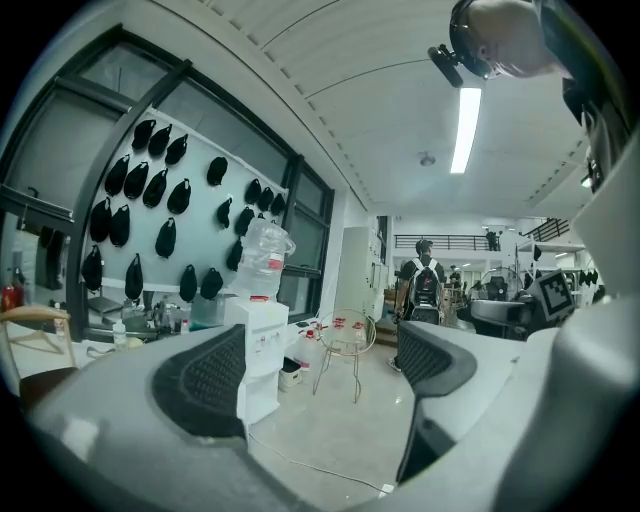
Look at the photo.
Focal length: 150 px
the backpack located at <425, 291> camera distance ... 149.1 centimeters
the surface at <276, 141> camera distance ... 155.1 centimeters
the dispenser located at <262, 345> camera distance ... 77.4 centimeters
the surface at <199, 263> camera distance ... 101.1 centimeters
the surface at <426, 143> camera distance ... 154.1 centimeters
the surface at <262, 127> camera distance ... 134.6 centimeters
